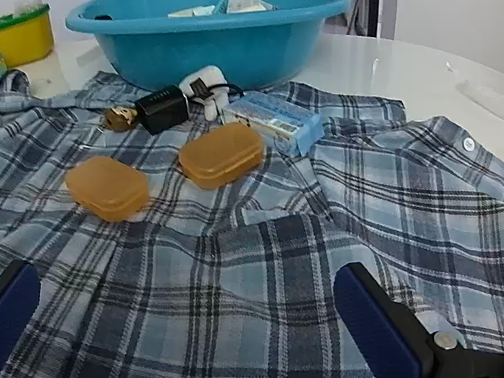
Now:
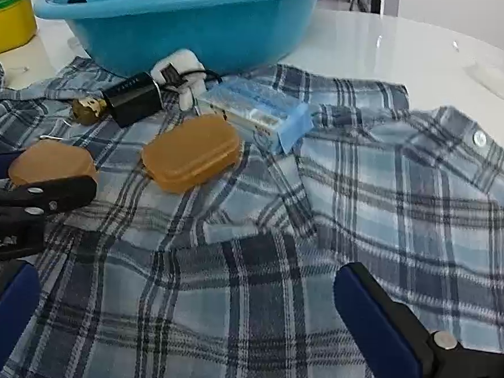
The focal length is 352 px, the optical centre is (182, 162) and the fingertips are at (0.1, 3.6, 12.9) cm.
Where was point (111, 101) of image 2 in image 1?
[144, 110]
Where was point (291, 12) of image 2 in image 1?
[301, 35]
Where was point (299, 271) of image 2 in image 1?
[324, 245]
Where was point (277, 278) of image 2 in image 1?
[306, 251]
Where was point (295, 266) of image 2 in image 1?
[321, 240]
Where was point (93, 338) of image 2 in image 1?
[145, 310]
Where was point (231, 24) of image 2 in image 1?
[250, 45]
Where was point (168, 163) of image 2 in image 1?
[203, 162]
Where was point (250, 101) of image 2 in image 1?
[270, 112]
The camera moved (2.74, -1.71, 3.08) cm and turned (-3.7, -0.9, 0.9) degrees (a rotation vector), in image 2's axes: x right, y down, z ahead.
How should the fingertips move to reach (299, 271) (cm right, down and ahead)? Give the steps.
Same point in image 1: (324, 245)
Lens distortion: large, but it has little effect on this depth
With the camera's turn undone = (324, 245) rotated by (3.7, 0.9, -0.9) degrees = (330, 220)
Shift in y = 220 − 271 = -51 px
Pixels from centre = 220 − 162 = 58 px
Depth = (focal length × move down − pixels from centre × move ahead) ÷ shift = (352 × (-1.71) − 58 × 3.08) ÷ (-51) = (-601.92 − 178.64) ÷ (-51) = -780.56 ÷ (-51) = 15.3 cm
Right of the camera ≈ 5.5 cm
Down from the camera ≈ 5.1 cm
Offset = (right, down, depth) − fingertips = (5.5, 5.1, 15.3) − (0.1, 3.6, 12.9) = (5.4, 1.5, 2.4) cm
Between the fingers? no
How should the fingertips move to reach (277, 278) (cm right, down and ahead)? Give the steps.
Same point in image 1: (306, 251)
Lens distortion: large, but it has little effect on this depth
With the camera's turn undone = (306, 251) rotated by (3.7, 0.9, -0.9) degrees = (312, 226)
Shift in y = 226 − 278 = -52 px
Pixels from centre = 226 − 162 = 64 px
Depth = (focal length × move down − pixels from centre × move ahead) ÷ shift = (352 × (-1.71) − 64 × 3.08) ÷ (-52) = (-601.92 − 197.12) ÷ (-52) = -799.04 ÷ (-52) = 15.4 cm
Right of the camera ≈ 4.4 cm
Down from the camera ≈ 5.4 cm
Offset = (right, down, depth) − fingertips = (4.4, 5.4, 15.4) − (0.1, 3.6, 12.9) = (4.3, 1.8, 2.5) cm
Between the fingers? no
